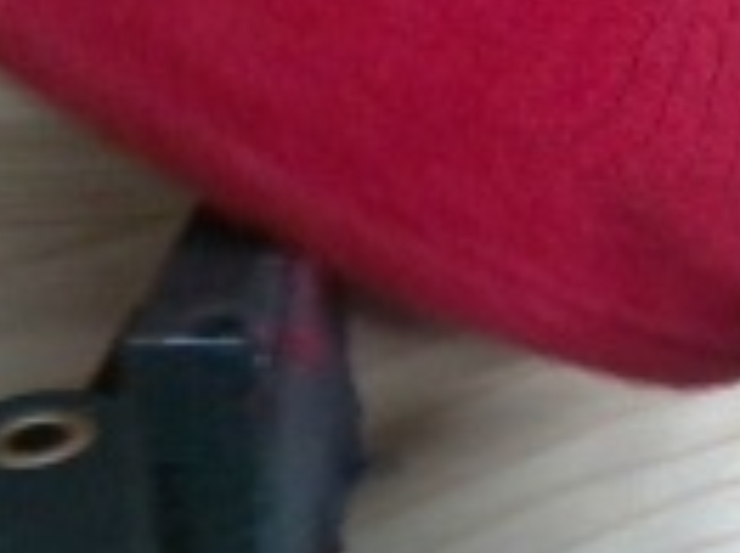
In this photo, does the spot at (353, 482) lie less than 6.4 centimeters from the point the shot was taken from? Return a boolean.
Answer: false
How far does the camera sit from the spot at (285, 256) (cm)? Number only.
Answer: 9.2
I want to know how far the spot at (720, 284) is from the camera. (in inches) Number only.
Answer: 4.9
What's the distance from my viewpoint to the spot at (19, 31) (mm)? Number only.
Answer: 106
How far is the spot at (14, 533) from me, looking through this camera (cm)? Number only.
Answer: 6.5
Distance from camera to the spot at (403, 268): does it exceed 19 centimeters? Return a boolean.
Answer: false
